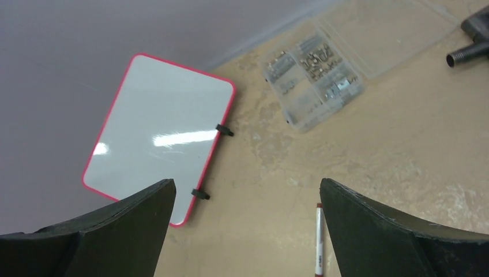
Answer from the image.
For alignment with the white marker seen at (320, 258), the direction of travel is right.
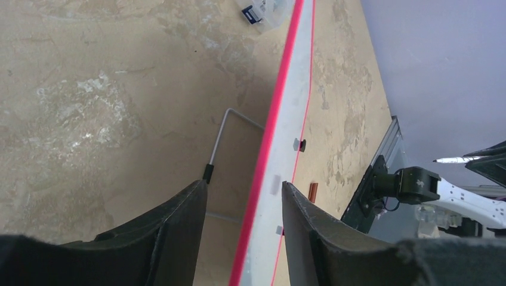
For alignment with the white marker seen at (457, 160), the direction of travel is right.
